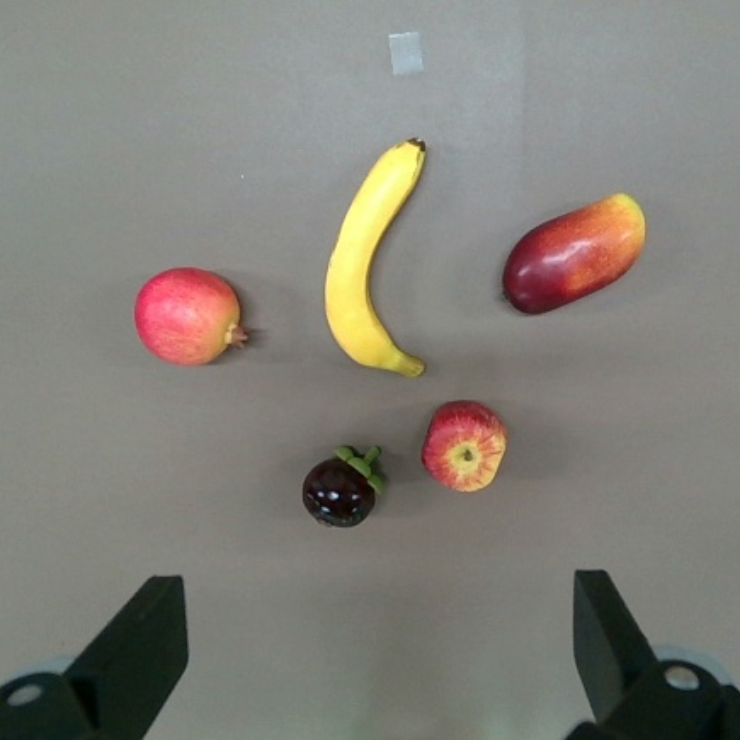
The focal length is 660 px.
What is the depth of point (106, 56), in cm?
51.3
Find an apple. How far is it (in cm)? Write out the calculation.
Location: (466, 434)
Opposite edges: (450, 488), (478, 402)
Span in pixels = √((478 − 450)² + (488 − 402)²) = 90 px
True span ≈ 7.1 cm
Distance = focal length × true span ÷ span in pixels = 660 × 7.1 ÷ 90 = 52.1 cm
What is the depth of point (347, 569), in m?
0.605
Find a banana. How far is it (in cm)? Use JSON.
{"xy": [358, 330], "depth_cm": 52.3}
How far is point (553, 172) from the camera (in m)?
0.525
